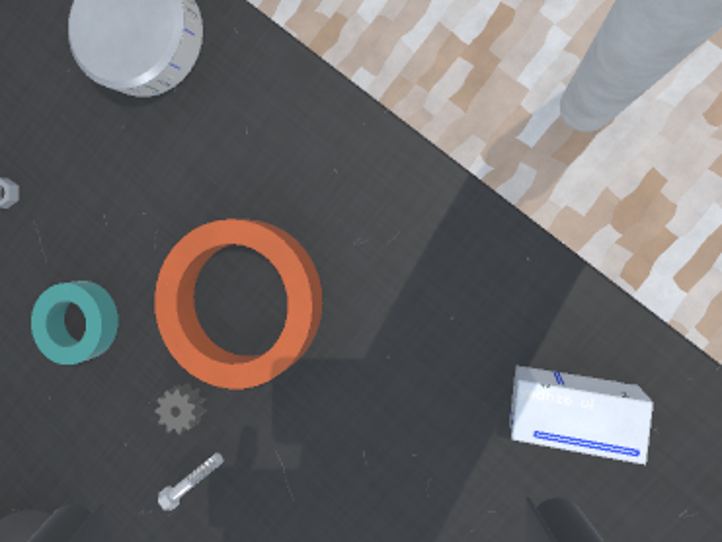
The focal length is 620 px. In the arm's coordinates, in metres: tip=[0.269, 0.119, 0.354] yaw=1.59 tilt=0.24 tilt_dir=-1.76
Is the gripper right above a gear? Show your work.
Gear: at (180, 408)
Spot straight below the gripper: (444, 305)
Error right in the image ≈ -0.171 m
Error up in the image ≈ -0.069 m
Image right, in the arm's axes = (cos(yaw), sin(yaw)) = (cos(1.59), sin(1.59)) = (-0.019, 1.000)
Image up, in the arm's axes = (-sin(yaw), cos(yaw)) = (-1.000, -0.019)
Move = error right · image right + error up · image up = -0.171 · (-0.019, 1.000) + (-0.069) · (-1.000, -0.019) = (0.072, -0.170) m
Target = tip + move = (0.269, 0.119) + (0.072, -0.170) = (0.341, -0.051) m
Length of the move = √(0.072² + (-0.170)²) = 0.185 m
Lined up (within 0.02 m)? 0.185 ≥ 0.02, so no
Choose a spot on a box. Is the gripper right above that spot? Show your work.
Box: at (580, 414)
Spot straight below the gripper: (444, 305)
Error right in the image ≈ 0.073 m
Error up in the image ≈ -0.052 m
Image right, in the arm's axes = (cos(yaw), sin(yaw)) = (cos(1.59), sin(1.59)) = (-0.019, 1.000)
Image up, in the arm's axes = (-sin(yaw), cos(yaw)) = (-1.000, -0.019)
Move = error right · image right + error up · image up = 0.073 · (-0.019, 1.000) + (-0.052) · (-1.000, -0.019) = (0.051, 0.074) m
Target = tip + move = (0.269, 0.119) + (0.051, 0.074) = (0.320, 0.193) m
Length of the move = √(0.051² + 0.074²) = 0.090 m
Lined up (within 0.02 m)? 0.090 ≥ 0.02, so no
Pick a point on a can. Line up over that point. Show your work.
Can: at (135, 28)
Spot straight below the gripper: (444, 305)
Error right in the image ≈ -0.190 m
Error up in the image ≈ 0.179 m
Image right, in the arm's axes = (cos(yaw), sin(yaw)) = (cos(1.59), sin(1.59)) = (-0.019, 1.000)
Image up, in the arm's axes = (-sin(yaw), cos(yaw)) = (-1.000, -0.019)
Move = error right · image right + error up · image up = -0.190 · (-0.019, 1.000) + 0.179 · (-1.000, -0.019) = (-0.175, -0.193) m
Target = tip + move = (0.269, 0.119) + (-0.175, -0.193) = (0.094, -0.074) m
Length of the move = √((-0.175)² + (-0.193)²) = 0.261 m
Lined up before moving (within 0.02 m)? 0.261 ≥ 0.02, so no
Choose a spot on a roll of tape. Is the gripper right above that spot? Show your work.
Roll of tape: at (186, 320)
Spot straight below the gripper: (444, 305)
Error right in the image ≈ -0.167 m
Error up in the image ≈ -0.011 m
Image right, in the arm's axes = (cos(yaw), sin(yaw)) = (cos(1.59), sin(1.59)) = (-0.019, 1.000)
Image up, in the arm's axes = (-sin(yaw), cos(yaw)) = (-1.000, -0.019)
Move = error right · image right + error up · image up = -0.167 · (-0.019, 1.000) + (-0.011) · (-1.000, -0.019) = (0.014, -0.167) m
Target = tip + move = (0.269, 0.119) + (0.014, -0.167) = (0.283, -0.048) m
Length of the move = √(0.014² + (-0.167)²) = 0.168 m
Lined up (within 0.02 m)? 0.168 ≥ 0.02, so no
